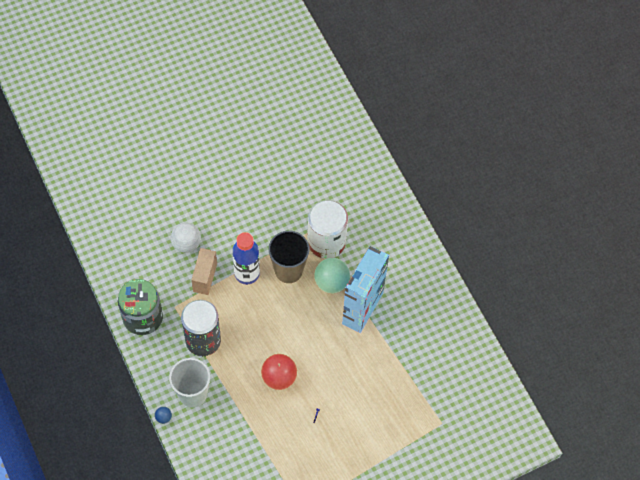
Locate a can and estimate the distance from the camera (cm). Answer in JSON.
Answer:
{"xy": [201, 328], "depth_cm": 244.0}

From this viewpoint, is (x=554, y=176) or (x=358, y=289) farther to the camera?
(x=554, y=176)

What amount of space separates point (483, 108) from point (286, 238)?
1309mm

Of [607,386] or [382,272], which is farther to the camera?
[607,386]

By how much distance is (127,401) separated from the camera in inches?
131.83

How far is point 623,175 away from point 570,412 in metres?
0.684

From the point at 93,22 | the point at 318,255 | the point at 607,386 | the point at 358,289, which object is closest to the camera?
the point at 358,289

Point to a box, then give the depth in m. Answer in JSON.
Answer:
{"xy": [365, 289], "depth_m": 2.427}

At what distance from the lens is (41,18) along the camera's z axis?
9.385ft

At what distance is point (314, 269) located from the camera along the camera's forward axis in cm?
262.8

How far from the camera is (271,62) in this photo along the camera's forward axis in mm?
2827

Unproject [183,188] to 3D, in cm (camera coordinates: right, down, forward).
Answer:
(-26.7, -10.1, 269.7)

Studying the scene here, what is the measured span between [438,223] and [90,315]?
0.918 metres

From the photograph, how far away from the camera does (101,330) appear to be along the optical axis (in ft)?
11.241

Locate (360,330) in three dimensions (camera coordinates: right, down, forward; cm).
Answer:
(7.5, 16.8, 256.1)

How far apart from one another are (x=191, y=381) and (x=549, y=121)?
62.10 inches

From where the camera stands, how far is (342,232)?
2555mm

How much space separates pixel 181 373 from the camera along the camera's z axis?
8.125 feet

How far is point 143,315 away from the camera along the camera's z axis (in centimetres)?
248.3
